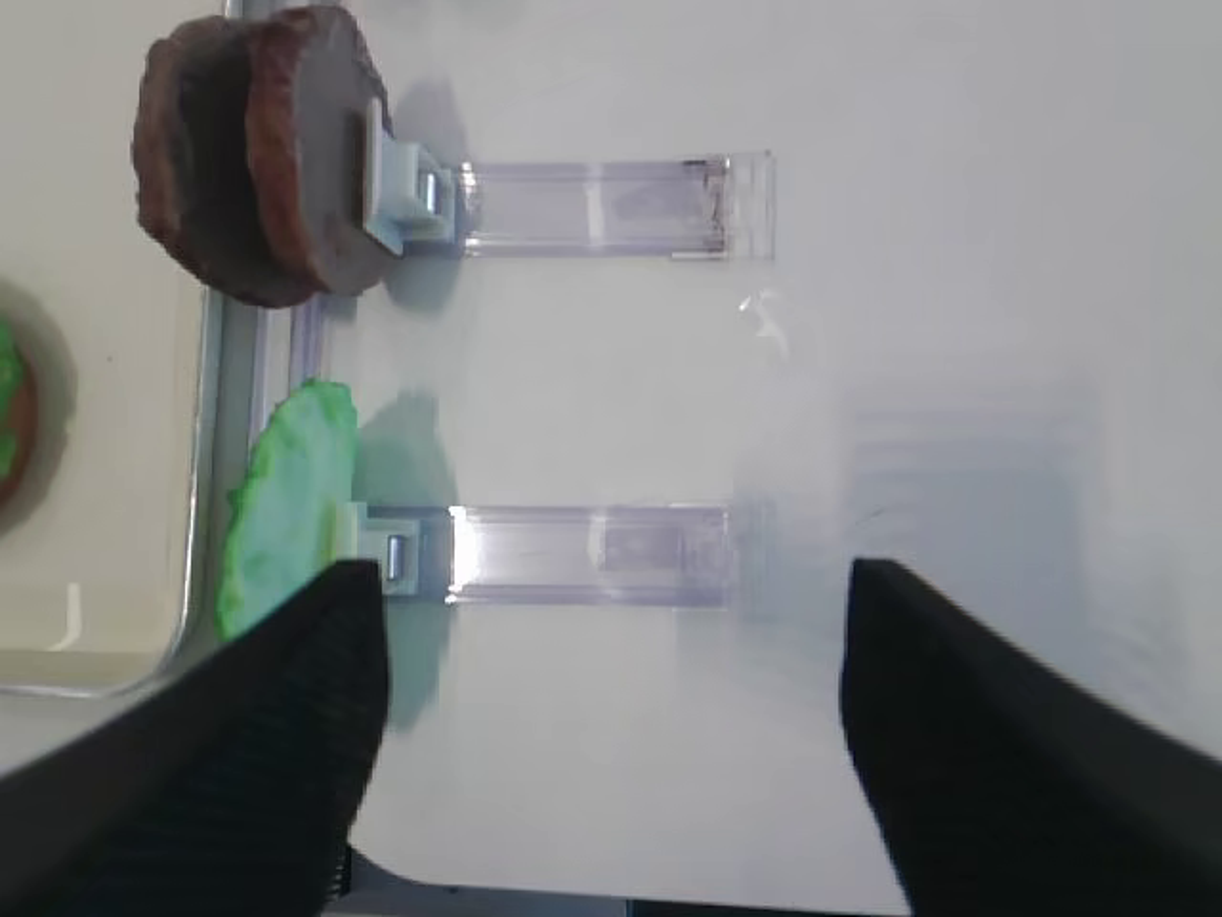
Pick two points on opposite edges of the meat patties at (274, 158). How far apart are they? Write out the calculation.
Real size ~ 6.7 cm
Endpoints: (137, 171), (365, 151)
Size in pixels = sqrt((365 - 137)**2 + (171 - 151)**2) = 229 px
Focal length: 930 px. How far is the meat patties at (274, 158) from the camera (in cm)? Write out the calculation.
Distance = focal length * real size / size in pixels = 930 * 6.7 / 229 = 27.2 cm
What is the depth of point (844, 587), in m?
0.325
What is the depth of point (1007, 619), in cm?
32.0
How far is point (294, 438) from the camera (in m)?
0.268
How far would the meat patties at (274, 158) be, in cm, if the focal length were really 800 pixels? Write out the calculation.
Distance = focal length * real size / size in pixels = 800 * 6.7 / 229 = 23.4 cm
